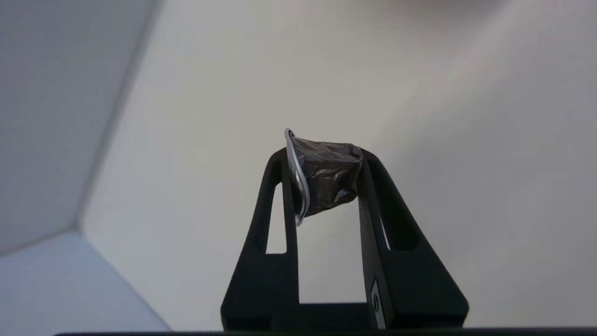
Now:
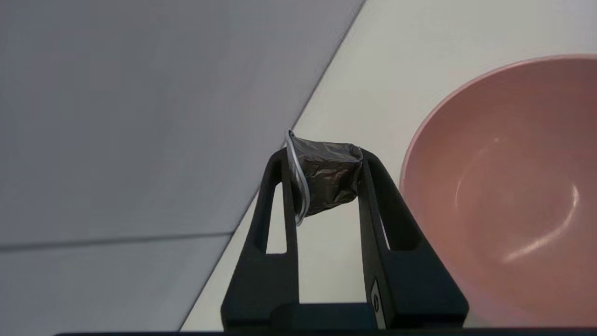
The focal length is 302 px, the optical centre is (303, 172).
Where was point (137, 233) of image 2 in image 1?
out of view
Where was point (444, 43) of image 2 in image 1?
out of view
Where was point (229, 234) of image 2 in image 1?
out of view
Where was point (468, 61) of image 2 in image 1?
out of view
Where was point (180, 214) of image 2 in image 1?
out of view
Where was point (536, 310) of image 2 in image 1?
out of view
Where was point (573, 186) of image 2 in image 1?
out of view
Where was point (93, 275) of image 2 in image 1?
out of view
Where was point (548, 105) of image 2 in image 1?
out of view
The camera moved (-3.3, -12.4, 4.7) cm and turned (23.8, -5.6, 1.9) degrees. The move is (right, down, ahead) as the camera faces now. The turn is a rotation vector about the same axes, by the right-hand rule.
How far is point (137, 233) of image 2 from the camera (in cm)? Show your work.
Match in image 1: out of view, so can't triangulate
Estimated depth ≈ 22.5 cm
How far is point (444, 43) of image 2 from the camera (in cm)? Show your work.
Match in image 1: out of view, so can't triangulate
Estimated depth ≈ 26.0 cm
